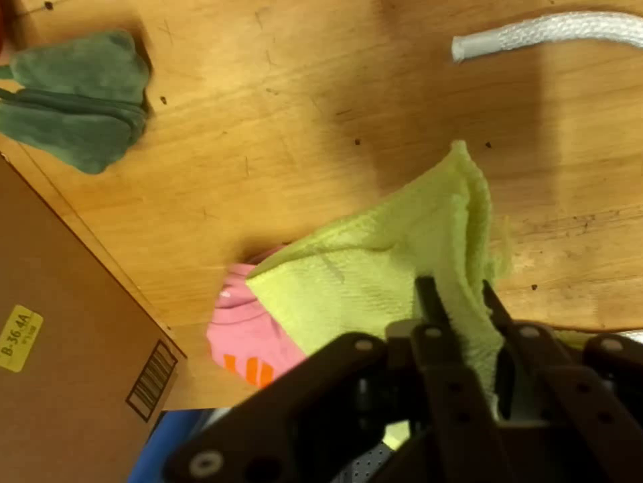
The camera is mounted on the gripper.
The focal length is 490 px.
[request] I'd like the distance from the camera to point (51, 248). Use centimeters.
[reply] 44.7 centimeters
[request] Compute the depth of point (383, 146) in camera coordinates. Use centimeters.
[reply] 35.4 centimeters
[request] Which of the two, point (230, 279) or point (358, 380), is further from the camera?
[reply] point (230, 279)
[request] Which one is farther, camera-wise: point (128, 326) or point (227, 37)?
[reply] point (128, 326)
